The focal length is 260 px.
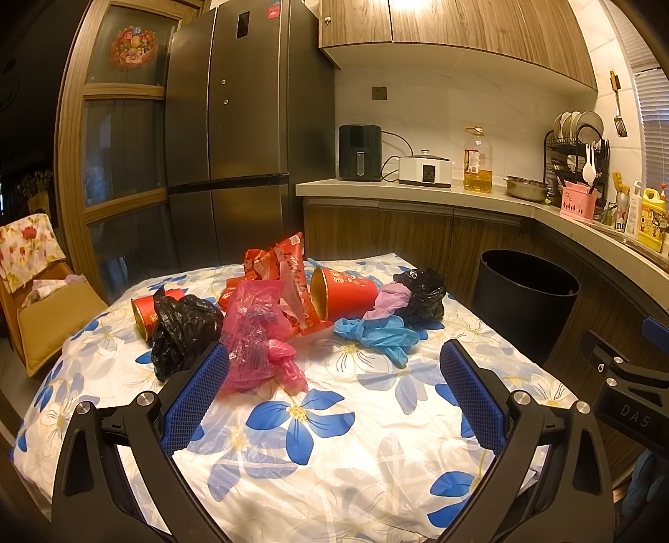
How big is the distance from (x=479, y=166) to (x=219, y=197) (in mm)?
1228

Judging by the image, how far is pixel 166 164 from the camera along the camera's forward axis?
3.436ft

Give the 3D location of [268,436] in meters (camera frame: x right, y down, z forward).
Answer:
(-0.060, 0.151, 0.199)

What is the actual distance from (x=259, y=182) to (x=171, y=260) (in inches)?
31.11

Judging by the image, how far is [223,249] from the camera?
3.630ft

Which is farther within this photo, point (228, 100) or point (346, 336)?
point (228, 100)

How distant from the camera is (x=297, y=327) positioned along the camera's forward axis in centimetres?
27.7

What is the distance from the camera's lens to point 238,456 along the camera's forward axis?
0.17 metres

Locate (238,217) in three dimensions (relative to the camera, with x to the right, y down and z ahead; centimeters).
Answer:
(-39.6, -23.2, 102.0)

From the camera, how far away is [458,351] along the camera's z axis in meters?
0.09

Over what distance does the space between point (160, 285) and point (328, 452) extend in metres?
0.52

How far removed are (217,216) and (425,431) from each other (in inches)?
43.82

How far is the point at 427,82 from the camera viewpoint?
1.12 meters

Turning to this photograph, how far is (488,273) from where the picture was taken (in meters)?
0.38

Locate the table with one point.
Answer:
(343, 480)

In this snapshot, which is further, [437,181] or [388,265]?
[437,181]

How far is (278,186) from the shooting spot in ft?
3.02

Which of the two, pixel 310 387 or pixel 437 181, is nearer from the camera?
pixel 310 387
